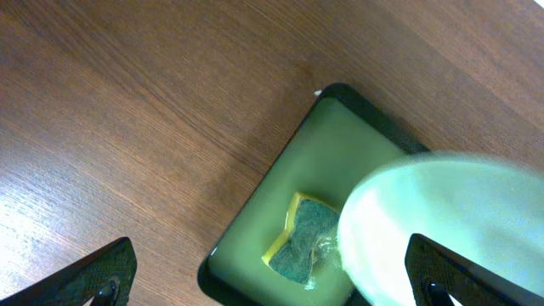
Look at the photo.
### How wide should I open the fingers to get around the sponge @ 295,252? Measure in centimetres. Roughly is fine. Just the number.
6

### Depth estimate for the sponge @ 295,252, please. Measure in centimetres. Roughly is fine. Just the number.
31

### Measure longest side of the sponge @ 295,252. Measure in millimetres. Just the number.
93

